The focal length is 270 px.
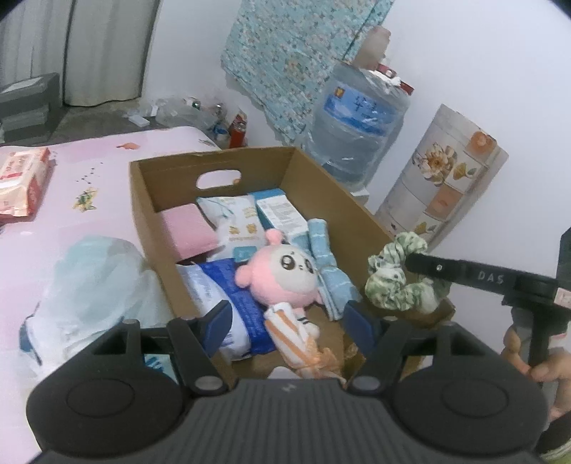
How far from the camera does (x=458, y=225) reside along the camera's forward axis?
70.4 cm

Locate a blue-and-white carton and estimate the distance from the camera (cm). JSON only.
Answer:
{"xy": [278, 211], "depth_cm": 47.2}

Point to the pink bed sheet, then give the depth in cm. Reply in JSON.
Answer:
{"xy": [89, 171], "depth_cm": 41.7}

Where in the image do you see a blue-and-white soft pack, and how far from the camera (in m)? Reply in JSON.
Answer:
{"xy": [247, 309], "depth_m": 0.289}

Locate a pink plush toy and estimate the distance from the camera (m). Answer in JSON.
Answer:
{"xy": [286, 277], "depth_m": 0.308}

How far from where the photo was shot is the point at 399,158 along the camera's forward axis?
86.3cm

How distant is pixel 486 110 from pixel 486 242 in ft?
1.33

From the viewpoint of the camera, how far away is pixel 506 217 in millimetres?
572

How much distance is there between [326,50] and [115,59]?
1737 millimetres

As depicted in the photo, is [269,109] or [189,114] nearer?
[269,109]

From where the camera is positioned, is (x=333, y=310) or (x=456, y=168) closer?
(x=333, y=310)

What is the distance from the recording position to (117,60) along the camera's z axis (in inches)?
56.83

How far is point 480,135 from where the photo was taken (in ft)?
1.57

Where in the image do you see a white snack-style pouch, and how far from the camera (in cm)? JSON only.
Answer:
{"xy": [236, 221], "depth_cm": 39.7}

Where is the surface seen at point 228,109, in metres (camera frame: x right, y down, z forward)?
(-0.454, -0.981, 1.780)

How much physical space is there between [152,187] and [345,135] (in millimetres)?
612

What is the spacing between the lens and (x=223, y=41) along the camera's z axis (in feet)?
5.19

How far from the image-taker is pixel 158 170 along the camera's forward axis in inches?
13.07

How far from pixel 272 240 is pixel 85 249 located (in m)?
0.24

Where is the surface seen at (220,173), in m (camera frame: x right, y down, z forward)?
(-0.114, -0.111, 0.420)

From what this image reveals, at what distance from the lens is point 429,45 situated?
631 millimetres

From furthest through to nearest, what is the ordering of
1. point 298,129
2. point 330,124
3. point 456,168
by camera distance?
point 298,129
point 330,124
point 456,168

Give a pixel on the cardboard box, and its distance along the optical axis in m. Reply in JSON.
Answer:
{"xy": [143, 200], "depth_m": 0.260}
